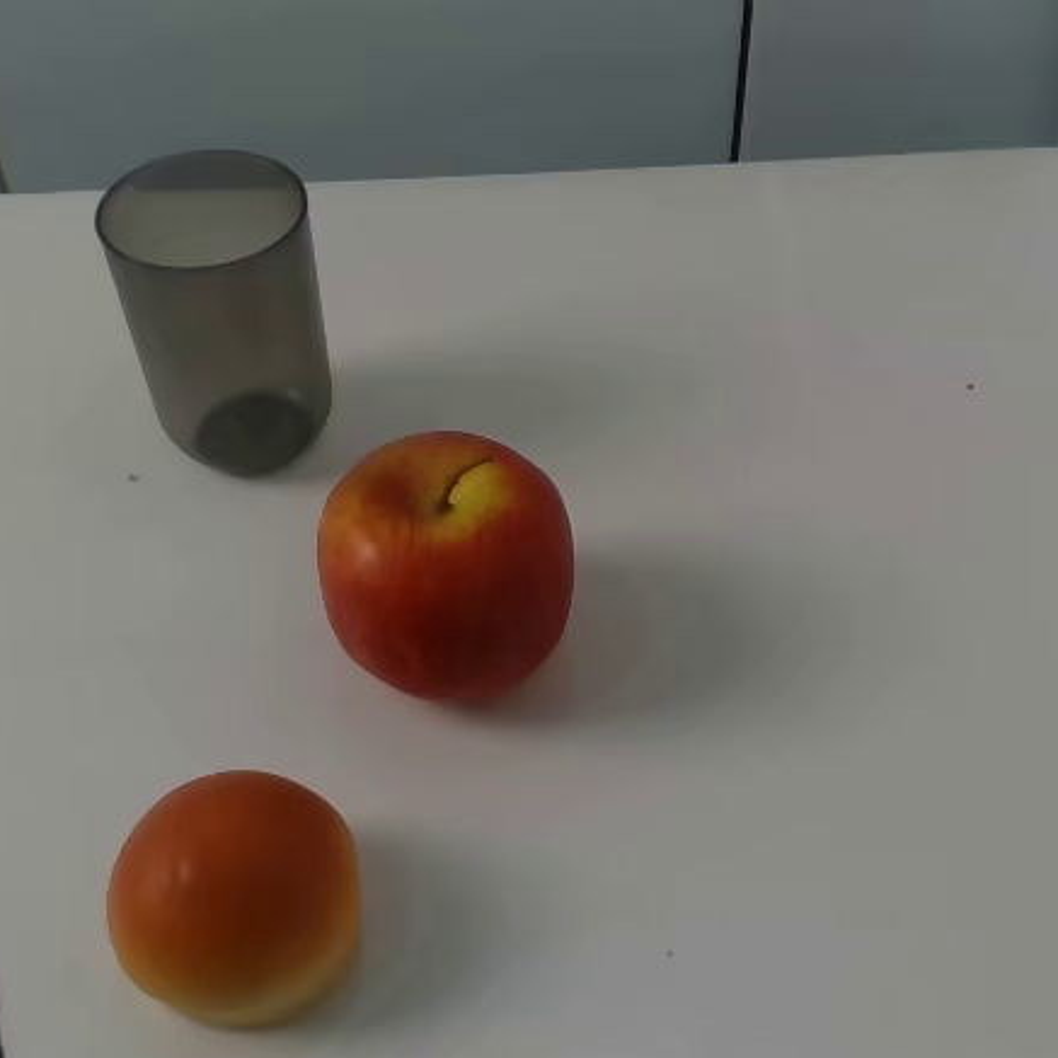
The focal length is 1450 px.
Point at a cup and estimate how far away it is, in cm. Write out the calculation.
Location: (219, 301)
Endpoints: (193, 154), (236, 475)
Apparent span = √((236 - 193)² + (475 - 154)²) = 324 px
Real span ≈ 11.1 cm
Depth = focal length · real span / apparent span = 1450 · 11.1 / 324 = 49.7 cm
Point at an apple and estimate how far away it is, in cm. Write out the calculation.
Location: (444, 565)
Endpoints: (446, 432), (446, 703)
Apparent span = 703 - 432 = 271 px
Real span ≈ 8.2 cm
Depth = focal length · real span / apparent span = 1450 · 8.2 / 271 = 43.9 cm
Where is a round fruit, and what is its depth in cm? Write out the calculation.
Location: (233, 894)
Endpoints: (234, 771), (234, 1027)
Apparent span = 1027 - 771 = 256 px
Real span ≈ 6.5 cm
Depth = focal length · real span / apparent span = 1450 · 6.5 / 256 = 36.8 cm
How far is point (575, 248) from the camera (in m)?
0.62
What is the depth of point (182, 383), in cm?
49.5
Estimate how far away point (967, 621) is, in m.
0.48
